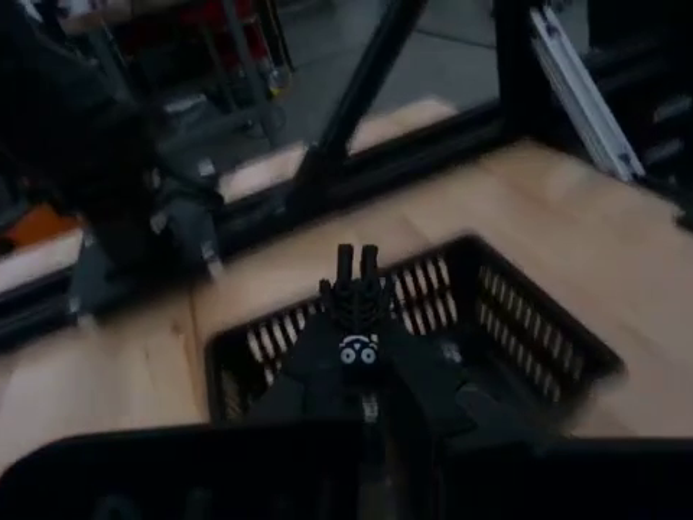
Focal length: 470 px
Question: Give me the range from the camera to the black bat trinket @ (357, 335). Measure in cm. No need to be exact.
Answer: Approximately 9cm.

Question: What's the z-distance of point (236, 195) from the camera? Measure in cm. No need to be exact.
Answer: Around 46cm.

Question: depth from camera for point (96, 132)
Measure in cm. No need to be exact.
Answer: Estimated at 31cm.

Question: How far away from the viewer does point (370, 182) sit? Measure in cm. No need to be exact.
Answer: 40cm, roughly.

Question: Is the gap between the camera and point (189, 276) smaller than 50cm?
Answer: yes

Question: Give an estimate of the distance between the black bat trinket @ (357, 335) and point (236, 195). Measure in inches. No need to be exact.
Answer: 15in

